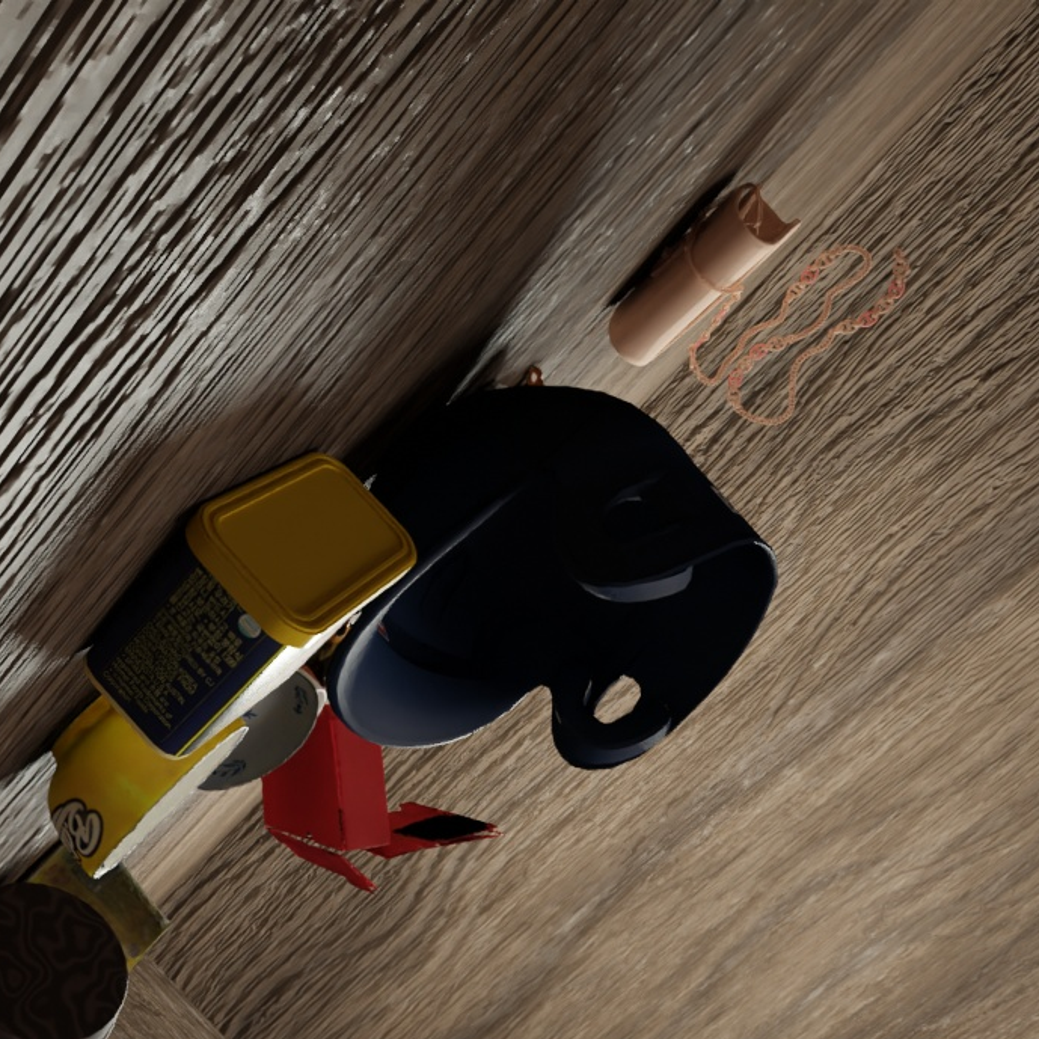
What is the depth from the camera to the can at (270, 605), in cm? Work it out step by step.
Edges: (116, 708), (365, 486)
Real size across the line of sight ≈ 15.8 cm
Size in pixels = √((365 - 116)² + (708 - 486)²) = 334 px
Focal length ≈ 1380 px
Distance = focal length · real size / size in pixels = 1380 · 15.8 / 334 = 65.3 cm
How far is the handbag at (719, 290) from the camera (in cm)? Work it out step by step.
Edges: (903, 250), (742, 420)
Real size across the line of sight ≈ 19.3 cm
Size in pixels = √((903 - 742)² + (420 - 250)²) = 234 px
Distance = focal length · real size / size in pixels = 1380 · 19.3 / 234 = 113.8 cm
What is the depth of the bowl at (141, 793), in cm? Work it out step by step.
Edges: (240, 719), (86, 873)
Real size across the line of sight ≈ 12.0 cm
Size in pixels = √((240 - 86)² + (873 - 719)²) = 218 px
Distance = focal length · real size / size in pixels = 1380 · 12.0 / 218 = 76.0 cm
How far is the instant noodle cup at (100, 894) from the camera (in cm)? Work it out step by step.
Edges: (48, 852), (156, 941)
Real size across the line of sight ≈ 11.2 cm
Size in pixels = √((156 - 48)² + (941 - 852)²) = 140 px
Distance = focal length · real size / size in pixels = 1380 · 11.2 / 140 = 110.4 cm
